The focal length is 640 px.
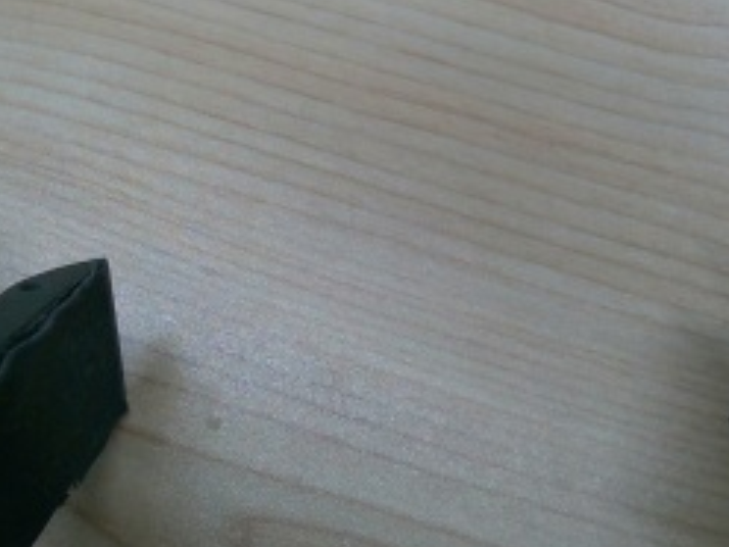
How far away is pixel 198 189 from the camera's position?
4.37 inches

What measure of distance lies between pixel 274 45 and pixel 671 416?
0.315ft

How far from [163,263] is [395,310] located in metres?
0.039

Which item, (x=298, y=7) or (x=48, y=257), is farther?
(x=298, y=7)

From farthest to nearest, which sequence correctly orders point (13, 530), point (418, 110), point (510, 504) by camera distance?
point (418, 110)
point (510, 504)
point (13, 530)

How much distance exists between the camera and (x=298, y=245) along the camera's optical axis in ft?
0.348

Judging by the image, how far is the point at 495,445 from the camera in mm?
93

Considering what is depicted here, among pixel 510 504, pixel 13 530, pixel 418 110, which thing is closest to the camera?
pixel 13 530

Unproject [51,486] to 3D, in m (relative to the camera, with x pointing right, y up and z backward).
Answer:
(-0.033, -0.023, -0.070)

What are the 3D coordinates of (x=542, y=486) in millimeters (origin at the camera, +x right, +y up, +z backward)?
(25, -30, -90)

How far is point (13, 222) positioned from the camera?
0.109 meters

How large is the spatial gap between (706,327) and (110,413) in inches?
3.54

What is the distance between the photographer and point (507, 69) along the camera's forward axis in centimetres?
12.1

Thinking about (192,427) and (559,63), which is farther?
(559,63)

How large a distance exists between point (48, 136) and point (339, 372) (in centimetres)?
7.0

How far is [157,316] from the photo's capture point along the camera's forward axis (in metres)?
0.102

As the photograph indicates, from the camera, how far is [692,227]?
10.6cm

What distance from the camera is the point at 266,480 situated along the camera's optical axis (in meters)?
0.091

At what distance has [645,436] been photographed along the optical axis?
0.305 ft

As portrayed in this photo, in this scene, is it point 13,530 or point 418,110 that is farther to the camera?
point 418,110

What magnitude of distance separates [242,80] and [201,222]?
0.031 meters

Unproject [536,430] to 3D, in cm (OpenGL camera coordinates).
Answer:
(2.5, -2.3, -9.4)

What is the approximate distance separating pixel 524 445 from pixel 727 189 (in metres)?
0.058
